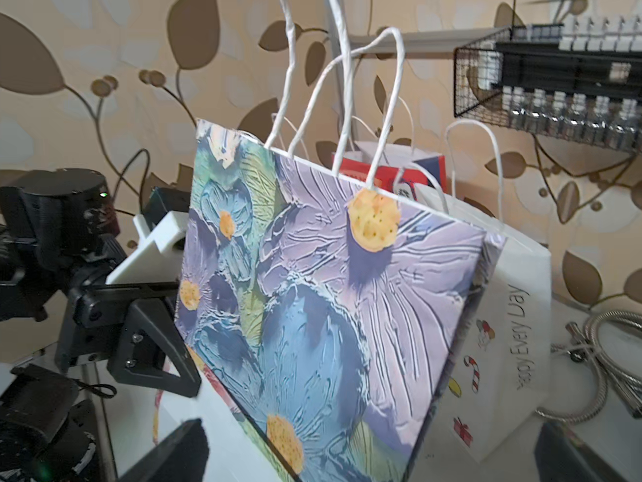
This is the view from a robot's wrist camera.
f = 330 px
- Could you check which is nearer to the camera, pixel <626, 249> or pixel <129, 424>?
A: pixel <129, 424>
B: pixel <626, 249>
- B: pixel <626, 249>
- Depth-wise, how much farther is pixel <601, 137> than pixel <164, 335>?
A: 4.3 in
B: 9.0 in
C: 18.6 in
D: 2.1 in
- D: 2.1 in
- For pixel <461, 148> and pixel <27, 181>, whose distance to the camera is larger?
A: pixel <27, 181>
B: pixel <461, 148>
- B: pixel <461, 148>
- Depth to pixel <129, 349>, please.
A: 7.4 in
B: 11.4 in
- B: 11.4 in
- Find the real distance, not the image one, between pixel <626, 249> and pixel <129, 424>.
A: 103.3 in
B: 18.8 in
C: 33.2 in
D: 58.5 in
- C: 33.2 in
